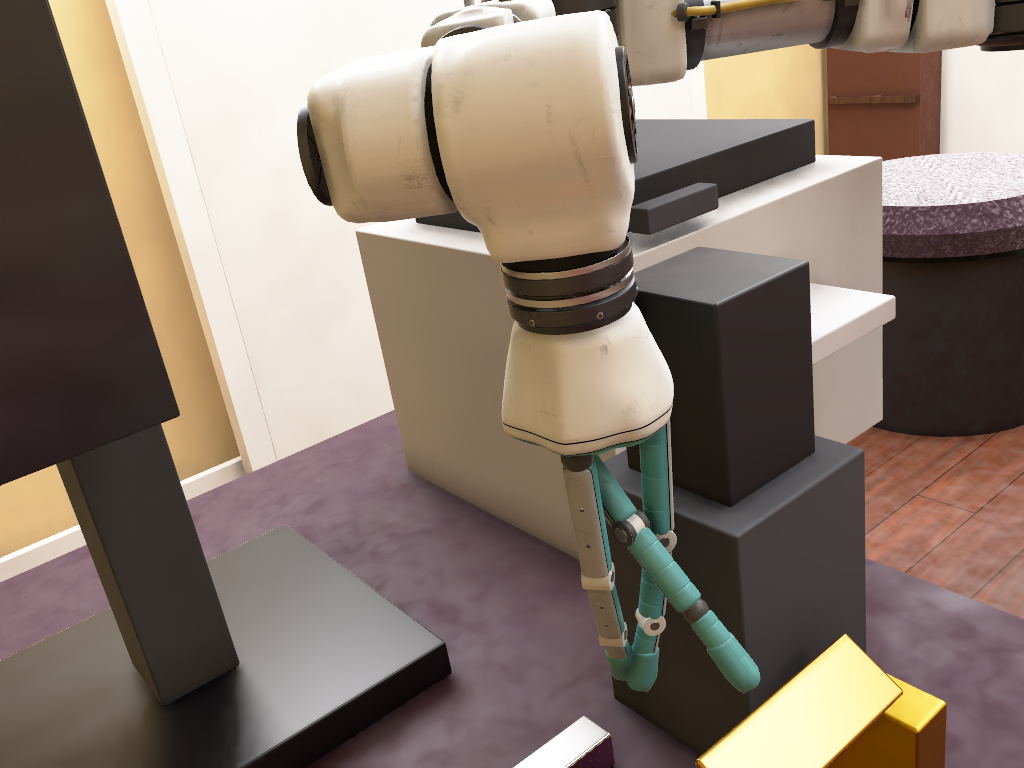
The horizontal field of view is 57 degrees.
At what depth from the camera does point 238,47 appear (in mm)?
2461

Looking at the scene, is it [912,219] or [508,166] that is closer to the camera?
[508,166]

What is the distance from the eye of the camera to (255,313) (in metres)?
2.649

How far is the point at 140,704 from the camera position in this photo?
67.7 centimetres

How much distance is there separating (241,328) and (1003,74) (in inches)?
127.56

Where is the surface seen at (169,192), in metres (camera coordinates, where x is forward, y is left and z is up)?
(2.439, 0.893, 0.499)

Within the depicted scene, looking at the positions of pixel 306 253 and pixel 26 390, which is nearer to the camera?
pixel 26 390

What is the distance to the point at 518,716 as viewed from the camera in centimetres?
65.0

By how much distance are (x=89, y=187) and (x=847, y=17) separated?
0.563 metres

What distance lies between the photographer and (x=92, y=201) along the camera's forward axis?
0.447 m

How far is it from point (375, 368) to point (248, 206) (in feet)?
2.111

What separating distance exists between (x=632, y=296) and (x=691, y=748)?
0.332 meters

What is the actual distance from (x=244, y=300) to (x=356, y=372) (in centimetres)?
43.3

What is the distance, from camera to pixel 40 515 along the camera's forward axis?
101.72 inches

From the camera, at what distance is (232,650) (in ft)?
2.277

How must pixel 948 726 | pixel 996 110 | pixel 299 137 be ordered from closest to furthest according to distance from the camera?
1. pixel 299 137
2. pixel 948 726
3. pixel 996 110

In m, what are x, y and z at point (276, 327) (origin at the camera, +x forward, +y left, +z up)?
(2.698, 0.679, 0.163)

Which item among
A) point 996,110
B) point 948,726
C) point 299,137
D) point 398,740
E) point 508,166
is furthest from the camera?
point 996,110

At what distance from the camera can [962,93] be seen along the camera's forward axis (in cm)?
400.9

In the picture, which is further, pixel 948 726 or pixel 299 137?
pixel 948 726

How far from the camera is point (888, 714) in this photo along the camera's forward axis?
49.6 cm

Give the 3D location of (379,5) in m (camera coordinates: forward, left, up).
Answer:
(2.685, 0.380, 1.086)

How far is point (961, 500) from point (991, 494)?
7.3 cm
